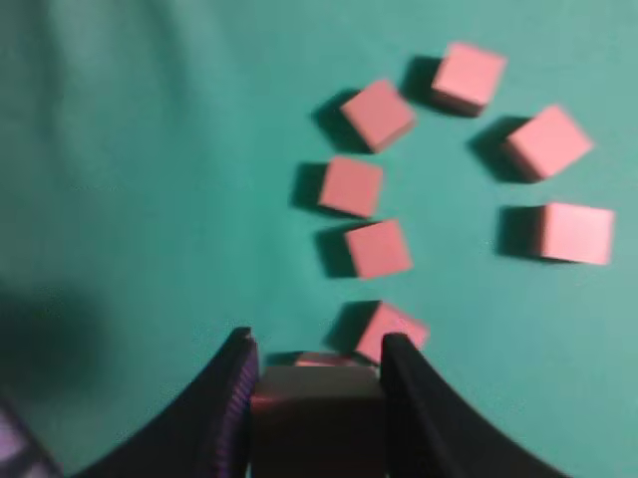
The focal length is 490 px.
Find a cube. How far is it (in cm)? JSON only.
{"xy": [318, 417], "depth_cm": 10.2}
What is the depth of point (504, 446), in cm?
7.2
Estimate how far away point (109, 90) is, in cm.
35.1
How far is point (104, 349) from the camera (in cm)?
33.7
